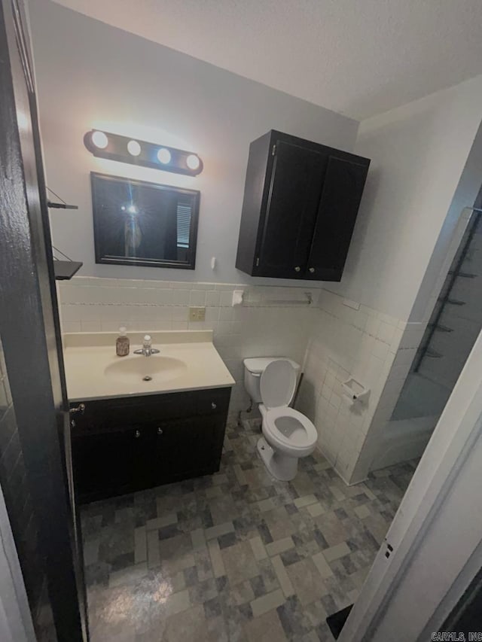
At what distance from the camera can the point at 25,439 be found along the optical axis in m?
0.43

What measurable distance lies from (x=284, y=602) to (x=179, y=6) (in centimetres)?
260

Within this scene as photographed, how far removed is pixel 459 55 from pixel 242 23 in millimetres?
894

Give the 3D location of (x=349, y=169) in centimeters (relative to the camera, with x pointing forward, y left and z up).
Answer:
(148, -63, 87)

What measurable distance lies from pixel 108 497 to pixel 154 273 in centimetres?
136

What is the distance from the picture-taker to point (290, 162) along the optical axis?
1.37m

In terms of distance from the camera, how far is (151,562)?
1.29 m

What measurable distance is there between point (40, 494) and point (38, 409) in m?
0.19

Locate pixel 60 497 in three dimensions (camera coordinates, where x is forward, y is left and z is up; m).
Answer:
(0.51, 0.36, -0.35)

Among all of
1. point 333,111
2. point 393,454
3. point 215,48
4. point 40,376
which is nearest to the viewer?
point 40,376

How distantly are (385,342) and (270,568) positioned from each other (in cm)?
137

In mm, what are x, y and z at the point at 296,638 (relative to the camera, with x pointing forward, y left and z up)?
(1109, -239, -1373)

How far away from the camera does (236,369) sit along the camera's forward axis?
2068 mm

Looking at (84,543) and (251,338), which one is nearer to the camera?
(84,543)

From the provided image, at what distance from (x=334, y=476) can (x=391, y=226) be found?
1.76 m

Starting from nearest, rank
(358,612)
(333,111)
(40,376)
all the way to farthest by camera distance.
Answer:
(40,376) → (358,612) → (333,111)

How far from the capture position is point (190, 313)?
68.6 inches

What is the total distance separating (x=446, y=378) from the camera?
6.56 ft

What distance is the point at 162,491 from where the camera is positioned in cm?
161

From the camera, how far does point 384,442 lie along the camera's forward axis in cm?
184

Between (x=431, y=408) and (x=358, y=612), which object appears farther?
(x=431, y=408)

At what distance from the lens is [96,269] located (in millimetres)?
1466
